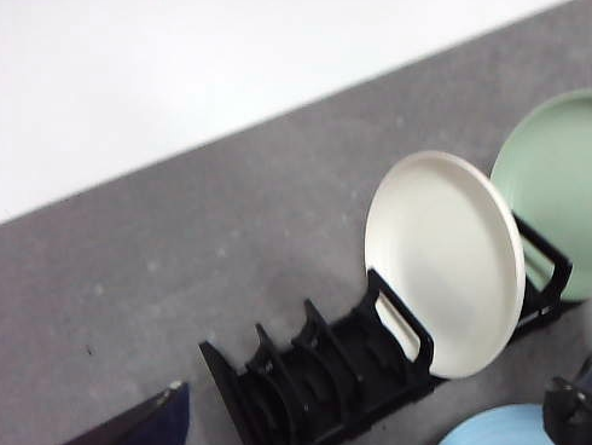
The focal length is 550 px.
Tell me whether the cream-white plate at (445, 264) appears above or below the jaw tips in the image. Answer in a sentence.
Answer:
The cream-white plate at (445, 264) appears above the jaw tips in the image.
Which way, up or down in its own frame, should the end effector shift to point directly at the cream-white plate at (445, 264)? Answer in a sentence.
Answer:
To aim directly at the cream-white plate at (445, 264), the end effector must shift, in its own frame, down.
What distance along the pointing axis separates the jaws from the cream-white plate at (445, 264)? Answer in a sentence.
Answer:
Along the tool axis, the cream-white plate at (445, 264) sits beyond the tool tip by 361 mm.
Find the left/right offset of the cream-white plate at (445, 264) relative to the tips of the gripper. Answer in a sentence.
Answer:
To be in line with the cream-white plate at (445, 264), the fingertips should slide 69 mm to the right.
